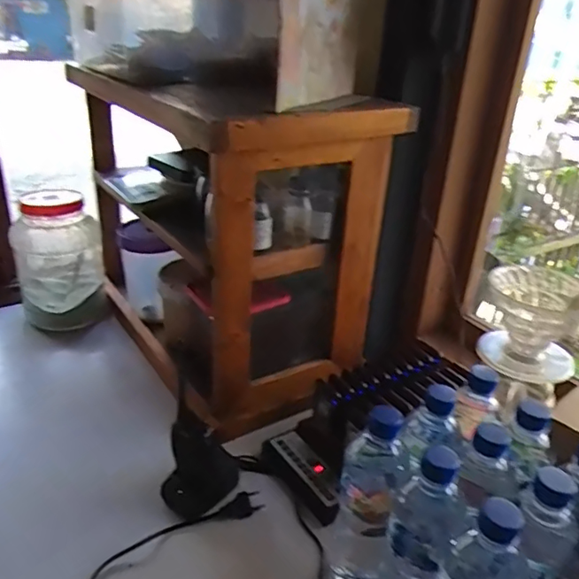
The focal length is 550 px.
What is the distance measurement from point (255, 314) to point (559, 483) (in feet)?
1.466

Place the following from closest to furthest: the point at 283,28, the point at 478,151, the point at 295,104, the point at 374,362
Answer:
the point at 283,28 → the point at 295,104 → the point at 478,151 → the point at 374,362

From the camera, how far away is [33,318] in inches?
39.19

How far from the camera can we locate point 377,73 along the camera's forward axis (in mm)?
839

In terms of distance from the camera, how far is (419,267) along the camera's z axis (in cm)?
94.3

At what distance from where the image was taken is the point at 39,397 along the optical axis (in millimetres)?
850

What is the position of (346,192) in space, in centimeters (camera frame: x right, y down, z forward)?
(7.9, -13.5, 76.6)

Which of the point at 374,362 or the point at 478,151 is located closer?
the point at 478,151

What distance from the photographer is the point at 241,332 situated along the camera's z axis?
2.474 feet

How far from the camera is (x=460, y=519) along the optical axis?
0.487m

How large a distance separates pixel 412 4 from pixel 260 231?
391mm

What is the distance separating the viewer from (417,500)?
19.40 inches

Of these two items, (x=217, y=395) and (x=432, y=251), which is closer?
(x=217, y=395)

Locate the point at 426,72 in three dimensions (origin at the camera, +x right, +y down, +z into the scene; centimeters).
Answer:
(19.9, -31.6, 80.0)

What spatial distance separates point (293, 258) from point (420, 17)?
15.11 inches

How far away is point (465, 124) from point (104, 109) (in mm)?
709

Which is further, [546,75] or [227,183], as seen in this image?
[546,75]

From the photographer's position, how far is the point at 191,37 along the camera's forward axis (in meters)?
1.057

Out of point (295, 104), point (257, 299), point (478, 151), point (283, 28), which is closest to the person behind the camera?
point (283, 28)

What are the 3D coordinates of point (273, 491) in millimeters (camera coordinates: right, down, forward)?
(-21, 257, 698)

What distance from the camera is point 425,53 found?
2.590ft

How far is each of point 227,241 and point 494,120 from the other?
47.1 centimetres

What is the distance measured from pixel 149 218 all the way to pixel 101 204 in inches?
8.30
